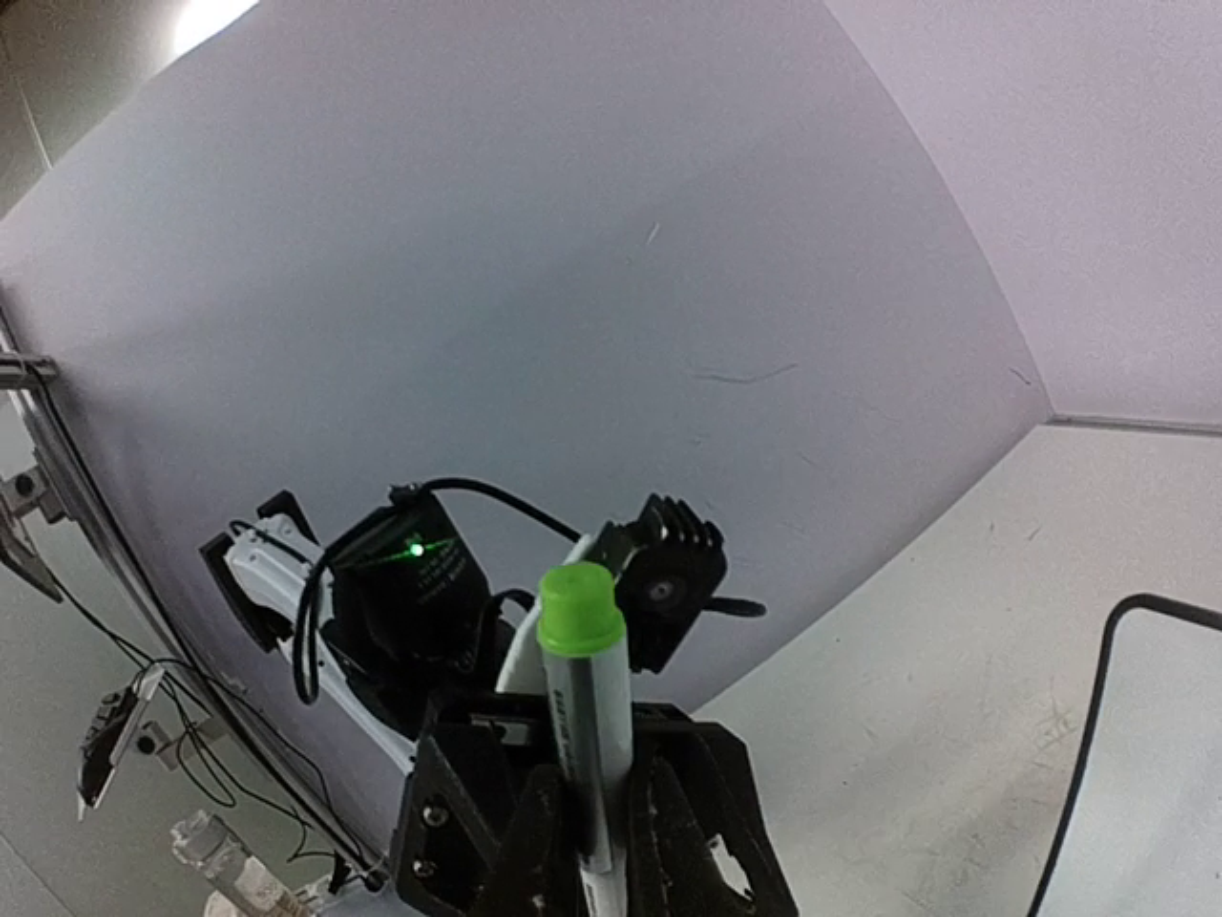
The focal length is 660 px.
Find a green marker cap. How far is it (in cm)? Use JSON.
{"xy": [583, 625], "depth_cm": 7.6}
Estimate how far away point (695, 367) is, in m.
0.681
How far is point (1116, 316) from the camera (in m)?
0.559
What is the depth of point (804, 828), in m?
0.440
